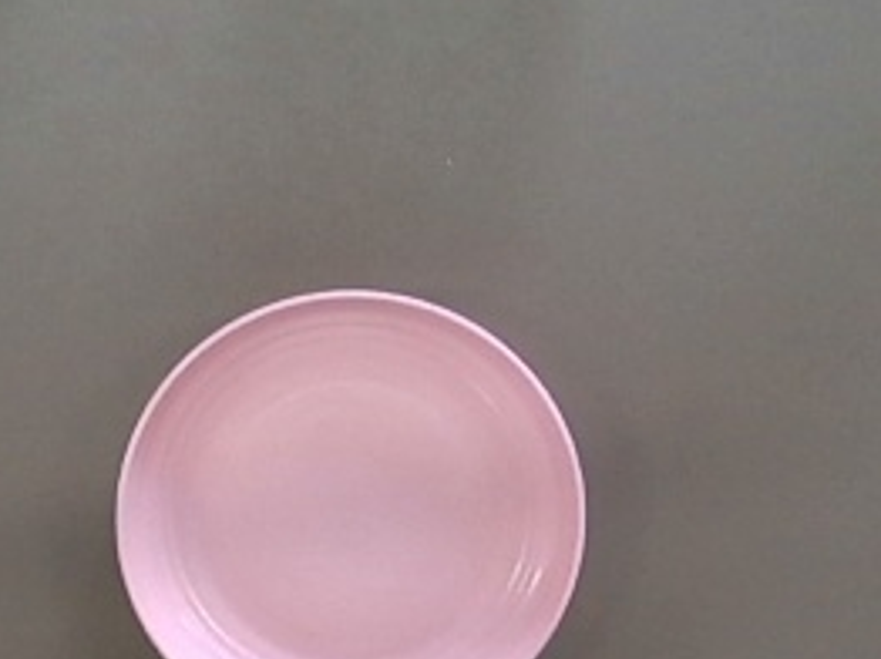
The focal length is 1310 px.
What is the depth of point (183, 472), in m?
0.564
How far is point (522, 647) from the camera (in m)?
0.558
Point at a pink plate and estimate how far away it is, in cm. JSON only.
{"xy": [348, 516], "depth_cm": 57.0}
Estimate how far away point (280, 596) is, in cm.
57.8
